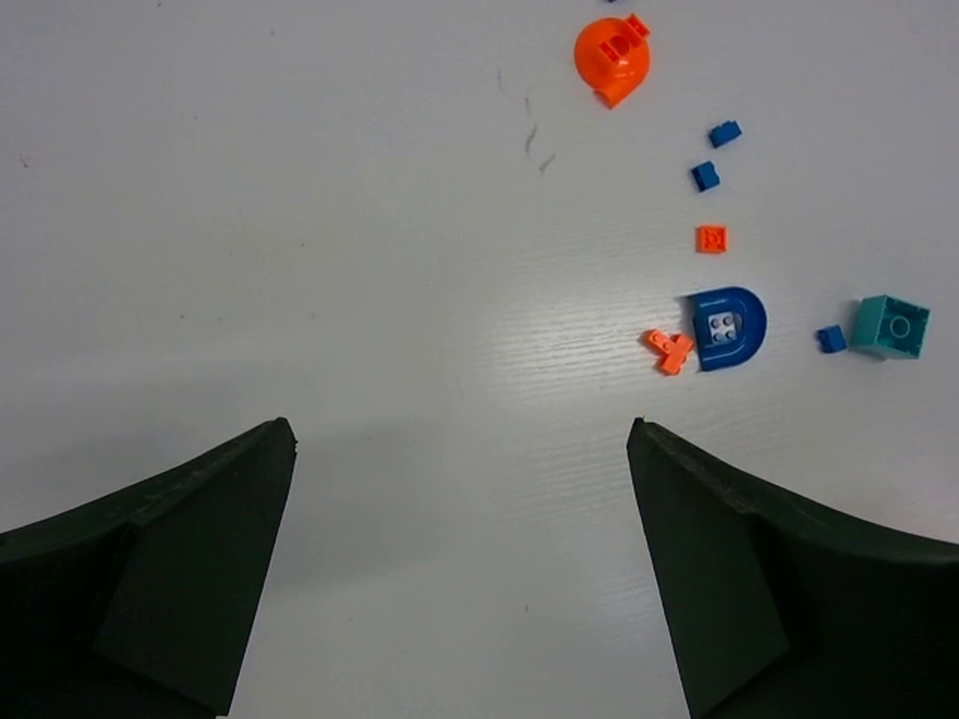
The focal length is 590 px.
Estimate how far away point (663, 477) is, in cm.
12.1
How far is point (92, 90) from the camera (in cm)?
31.9
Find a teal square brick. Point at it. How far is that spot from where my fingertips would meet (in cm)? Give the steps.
Where the fingertips would meet: pixel (458, 433), depth: about 14.9 cm
Teal square brick: pixel (890, 325), depth: about 34.9 cm
Ahead = object depth - fingertip depth = 34.9 - 14.9 = 20.0 cm
Right of the fingertips: about 25.0 cm
Down from the fingertips: about -3.9 cm
Straight-line distance = sqrt(ahead^2 + right^2 + down^2) = sqrt(20.0^2 + 25.0^2 + (-3.9)^2) = 32.3 cm
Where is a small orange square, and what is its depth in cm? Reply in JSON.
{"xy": [711, 235], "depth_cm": 35.6}
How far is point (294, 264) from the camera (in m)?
0.329
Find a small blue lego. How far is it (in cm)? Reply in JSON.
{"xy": [705, 173], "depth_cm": 35.3}
